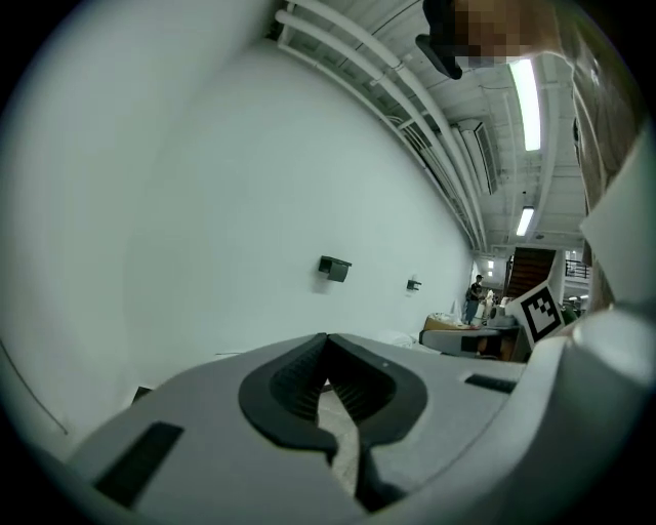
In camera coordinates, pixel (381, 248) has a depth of 132 cm.
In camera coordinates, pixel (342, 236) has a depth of 108 cm.
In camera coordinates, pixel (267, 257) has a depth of 81 cm.
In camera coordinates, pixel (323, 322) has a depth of 104 cm.
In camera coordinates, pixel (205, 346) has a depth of 64 cm.
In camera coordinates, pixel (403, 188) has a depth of 149 cm.
